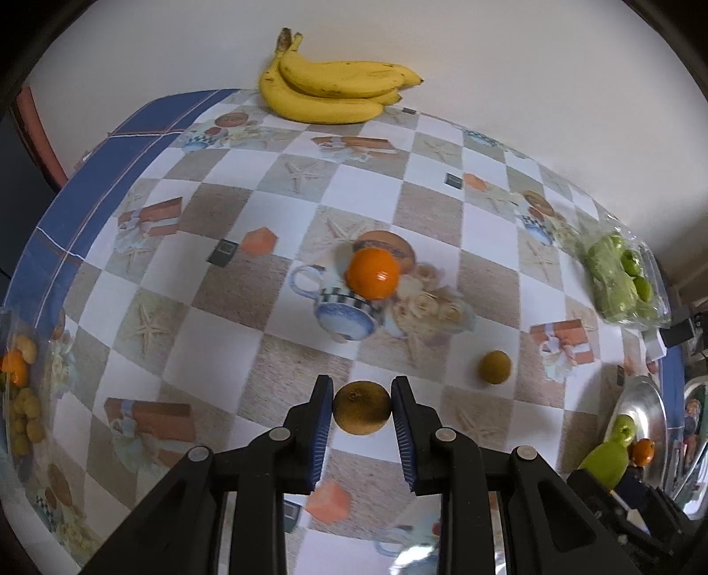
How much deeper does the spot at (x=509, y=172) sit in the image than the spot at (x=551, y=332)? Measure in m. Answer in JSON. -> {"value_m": 0.082}
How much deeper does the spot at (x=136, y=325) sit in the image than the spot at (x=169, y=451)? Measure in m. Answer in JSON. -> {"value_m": 0.029}
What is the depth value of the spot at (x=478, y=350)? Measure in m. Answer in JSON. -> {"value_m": 0.196}
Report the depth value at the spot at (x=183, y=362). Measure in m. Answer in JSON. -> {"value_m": 0.165}
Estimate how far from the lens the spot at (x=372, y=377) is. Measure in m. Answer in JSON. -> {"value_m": 0.180}
